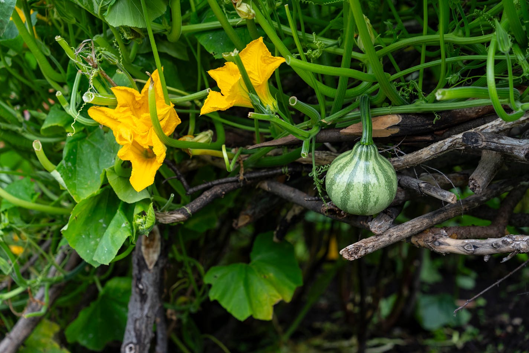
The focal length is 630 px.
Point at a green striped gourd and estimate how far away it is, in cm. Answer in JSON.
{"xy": [361, 174], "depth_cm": 69.7}
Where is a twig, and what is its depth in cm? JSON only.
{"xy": [252, 176], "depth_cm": 87.9}
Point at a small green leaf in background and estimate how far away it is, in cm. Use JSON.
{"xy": [256, 280], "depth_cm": 104.0}
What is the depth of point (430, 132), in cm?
76.3
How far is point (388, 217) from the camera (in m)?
0.751
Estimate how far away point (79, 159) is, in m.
0.863
